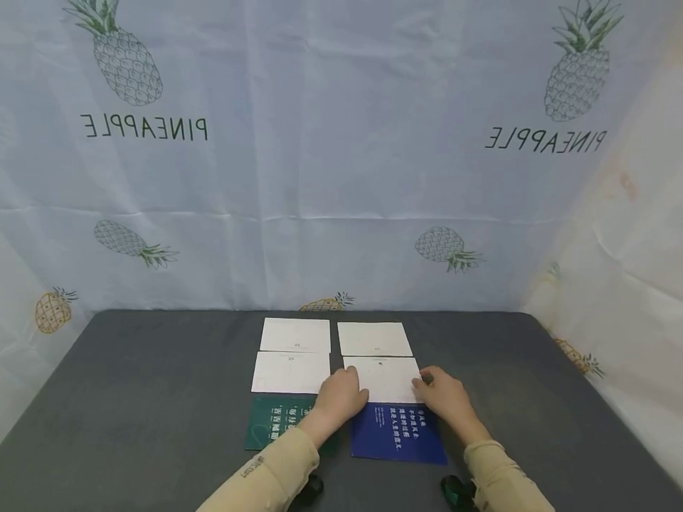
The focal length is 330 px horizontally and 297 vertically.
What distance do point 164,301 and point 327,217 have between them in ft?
1.428

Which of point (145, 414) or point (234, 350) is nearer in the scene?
point (145, 414)

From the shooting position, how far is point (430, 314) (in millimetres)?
799

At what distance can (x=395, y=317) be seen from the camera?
2.496 feet

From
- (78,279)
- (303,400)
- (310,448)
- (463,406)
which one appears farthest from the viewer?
(78,279)

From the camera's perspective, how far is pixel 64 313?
0.682m

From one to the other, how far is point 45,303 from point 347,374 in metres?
0.666

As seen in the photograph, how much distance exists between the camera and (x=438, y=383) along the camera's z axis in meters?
0.544

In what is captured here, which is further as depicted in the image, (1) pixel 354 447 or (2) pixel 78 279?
(2) pixel 78 279

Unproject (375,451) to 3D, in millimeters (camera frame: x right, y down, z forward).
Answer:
(50, 333, 511)

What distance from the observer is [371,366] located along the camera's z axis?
2.091ft

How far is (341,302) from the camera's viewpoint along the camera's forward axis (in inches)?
29.32

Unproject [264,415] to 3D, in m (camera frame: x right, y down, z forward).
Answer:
(-0.129, 0.296, 0.533)

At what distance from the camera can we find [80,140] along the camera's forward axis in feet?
1.498

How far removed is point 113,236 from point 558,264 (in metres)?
0.882

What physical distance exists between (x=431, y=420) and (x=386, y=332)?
0.205 m

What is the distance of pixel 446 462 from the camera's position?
1.695 feet

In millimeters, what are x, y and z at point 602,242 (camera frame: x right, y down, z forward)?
(442, -26, 622)

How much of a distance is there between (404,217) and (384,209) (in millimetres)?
45

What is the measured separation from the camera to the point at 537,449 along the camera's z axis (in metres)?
0.539

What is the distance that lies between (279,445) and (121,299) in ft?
1.712

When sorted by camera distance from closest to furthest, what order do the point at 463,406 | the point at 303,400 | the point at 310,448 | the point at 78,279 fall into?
the point at 310,448
the point at 463,406
the point at 303,400
the point at 78,279
